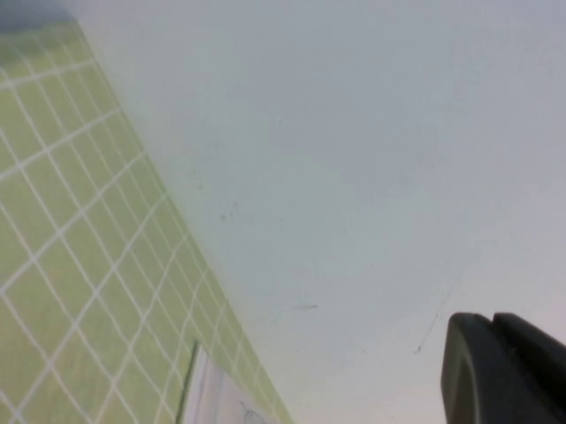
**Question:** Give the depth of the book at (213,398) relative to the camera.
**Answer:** 493 mm

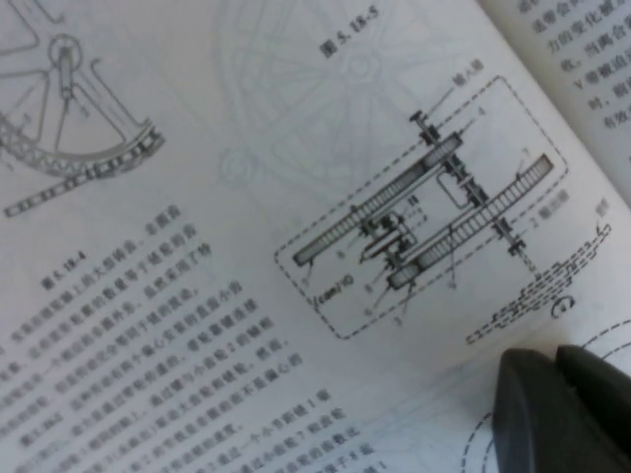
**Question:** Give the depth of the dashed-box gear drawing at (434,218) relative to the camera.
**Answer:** 144 mm

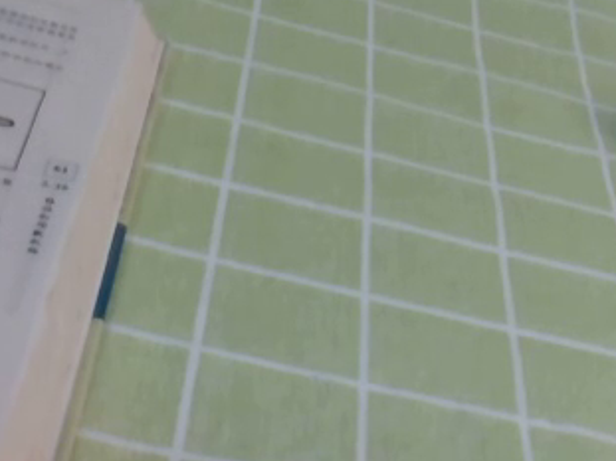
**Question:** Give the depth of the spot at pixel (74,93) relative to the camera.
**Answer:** 395 mm

